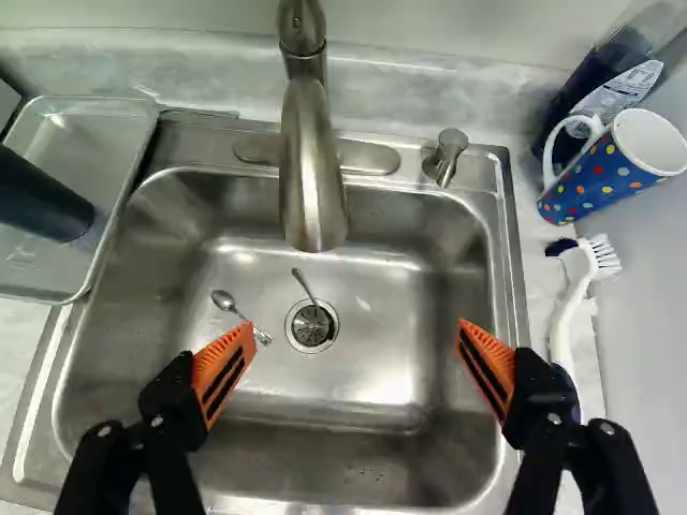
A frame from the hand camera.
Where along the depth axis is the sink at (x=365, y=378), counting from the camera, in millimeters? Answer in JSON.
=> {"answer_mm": 505}
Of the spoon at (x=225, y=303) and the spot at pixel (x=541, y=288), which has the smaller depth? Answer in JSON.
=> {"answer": "spot at pixel (x=541, y=288)"}
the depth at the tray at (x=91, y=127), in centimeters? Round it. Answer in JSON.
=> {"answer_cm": 41}
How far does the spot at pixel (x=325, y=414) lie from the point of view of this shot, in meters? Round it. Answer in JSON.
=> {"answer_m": 0.48}
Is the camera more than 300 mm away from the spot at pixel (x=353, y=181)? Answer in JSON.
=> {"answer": true}
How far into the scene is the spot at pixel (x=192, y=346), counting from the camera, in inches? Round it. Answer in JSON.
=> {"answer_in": 20}
